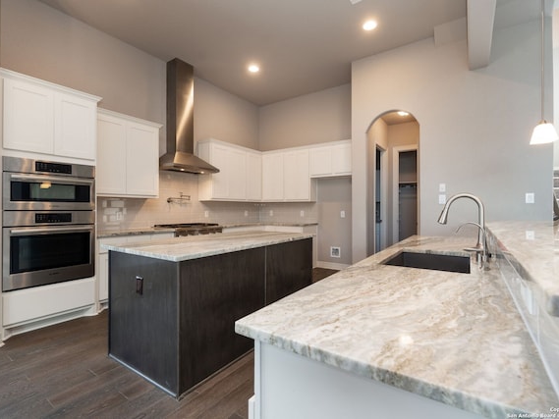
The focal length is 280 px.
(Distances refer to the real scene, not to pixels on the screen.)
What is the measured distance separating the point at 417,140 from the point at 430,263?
4.52 m

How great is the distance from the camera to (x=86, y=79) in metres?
3.50

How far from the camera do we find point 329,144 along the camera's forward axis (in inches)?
193

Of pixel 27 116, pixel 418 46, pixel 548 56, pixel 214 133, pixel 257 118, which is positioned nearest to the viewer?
pixel 27 116

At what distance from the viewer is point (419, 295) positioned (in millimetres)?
1009

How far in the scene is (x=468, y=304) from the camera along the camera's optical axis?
3.05ft

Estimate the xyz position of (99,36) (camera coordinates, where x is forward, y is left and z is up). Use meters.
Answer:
(3.61, 2.31, 2.22)

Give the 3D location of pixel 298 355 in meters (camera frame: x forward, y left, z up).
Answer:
(0.77, -0.05, -0.40)

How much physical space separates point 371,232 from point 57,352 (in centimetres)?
406

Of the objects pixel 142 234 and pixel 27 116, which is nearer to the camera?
pixel 27 116

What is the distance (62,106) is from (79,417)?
108 inches

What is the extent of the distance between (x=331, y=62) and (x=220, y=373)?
434 cm

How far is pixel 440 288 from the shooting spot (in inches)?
43.3

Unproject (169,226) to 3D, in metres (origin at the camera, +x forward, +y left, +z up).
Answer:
(4.17, 1.63, -0.25)

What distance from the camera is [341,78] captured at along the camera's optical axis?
16.2ft

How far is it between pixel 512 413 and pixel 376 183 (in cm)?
561

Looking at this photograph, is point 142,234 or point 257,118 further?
point 257,118

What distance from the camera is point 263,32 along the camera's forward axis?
363 cm

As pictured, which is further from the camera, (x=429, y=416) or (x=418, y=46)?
(x=418, y=46)

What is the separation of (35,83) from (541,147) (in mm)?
5231

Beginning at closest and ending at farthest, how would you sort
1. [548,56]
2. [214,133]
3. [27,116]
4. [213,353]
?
[213,353] < [27,116] < [548,56] < [214,133]

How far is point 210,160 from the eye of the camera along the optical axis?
4744mm

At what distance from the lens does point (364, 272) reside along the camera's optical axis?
1362 millimetres
